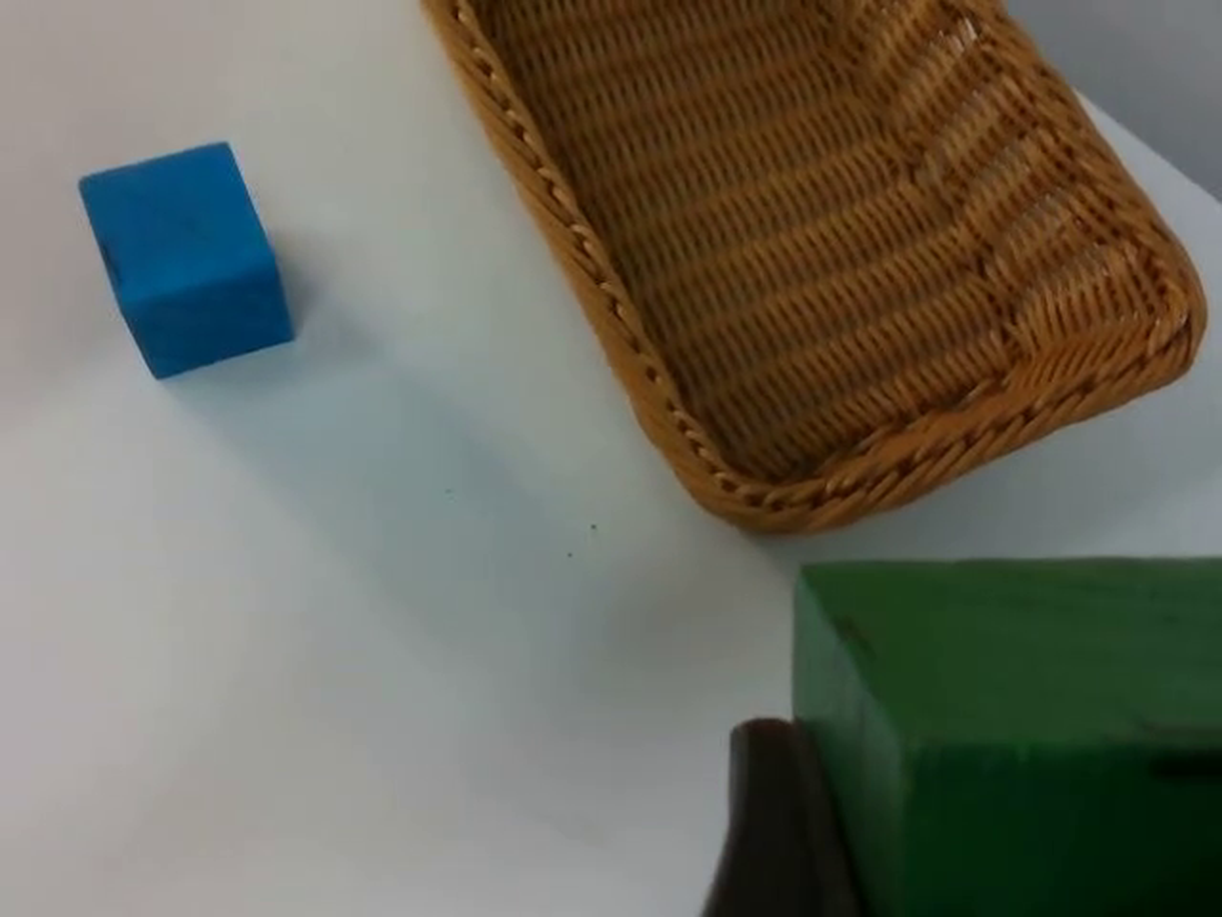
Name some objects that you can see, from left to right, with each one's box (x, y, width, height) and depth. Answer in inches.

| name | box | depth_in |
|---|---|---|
| blue cube | [80, 143, 214, 235] | 14.4 |
| brown wicker basket | [424, 0, 781, 531] | 17.3 |

